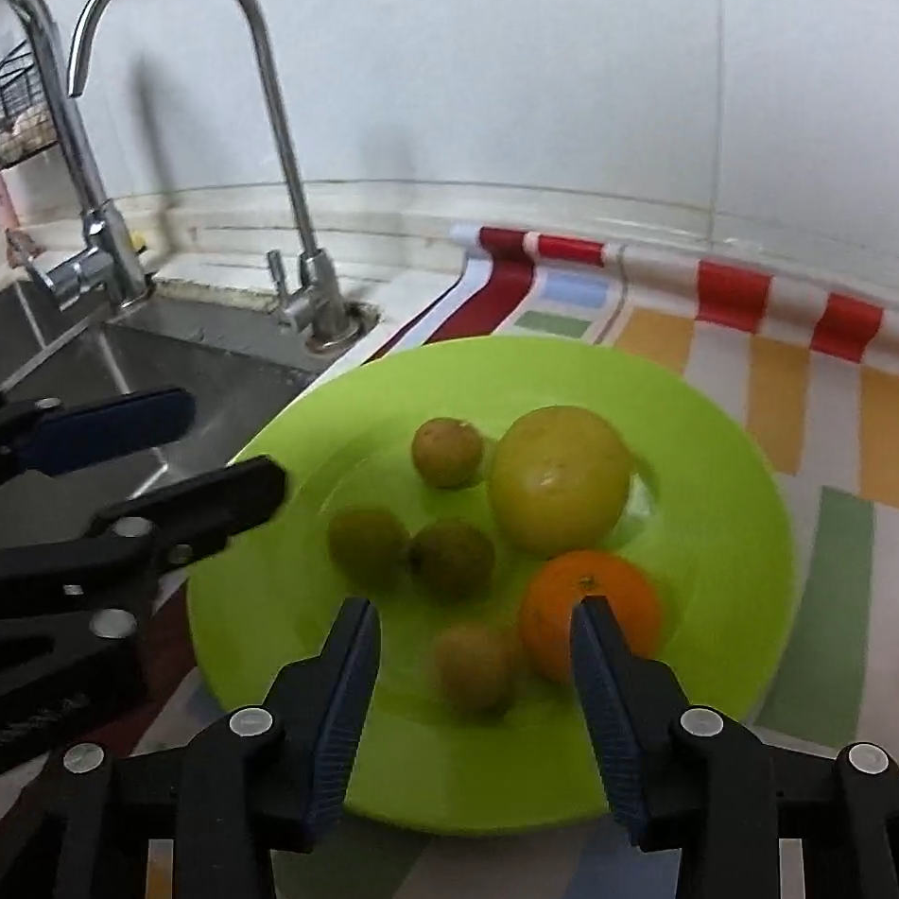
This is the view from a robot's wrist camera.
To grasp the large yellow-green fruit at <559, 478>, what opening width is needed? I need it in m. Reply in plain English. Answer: I'd put it at 0.047 m.
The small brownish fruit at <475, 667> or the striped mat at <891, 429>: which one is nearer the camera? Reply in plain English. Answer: Should be the small brownish fruit.
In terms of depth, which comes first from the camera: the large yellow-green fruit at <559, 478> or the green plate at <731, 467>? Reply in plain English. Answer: The large yellow-green fruit, I think.
